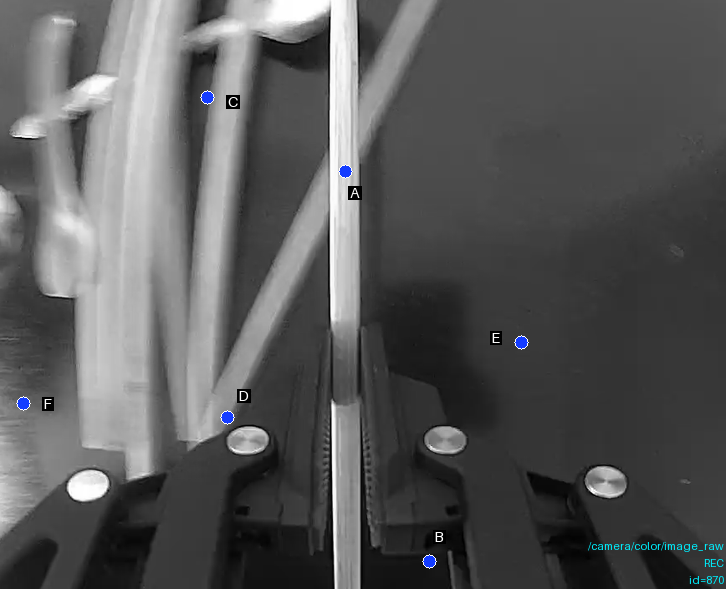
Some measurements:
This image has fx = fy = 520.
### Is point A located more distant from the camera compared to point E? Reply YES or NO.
NO.

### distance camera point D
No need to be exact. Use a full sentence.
From the lens, point D is about 17 cm away.

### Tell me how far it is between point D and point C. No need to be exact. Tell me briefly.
Straight-line distance, point D to point C: 12 cm.

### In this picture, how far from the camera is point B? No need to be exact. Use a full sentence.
From the viewpoint of this photo, point B is 16 cm away.

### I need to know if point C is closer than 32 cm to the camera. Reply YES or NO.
YES.

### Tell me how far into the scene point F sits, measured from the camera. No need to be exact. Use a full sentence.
Point F has a depth from the camera of 17 cm.

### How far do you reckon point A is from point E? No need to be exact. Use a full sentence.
Point A and point E are 8 cm apart.

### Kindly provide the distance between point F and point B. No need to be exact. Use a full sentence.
Measured point to point, point F and point B are 17 cm apart.

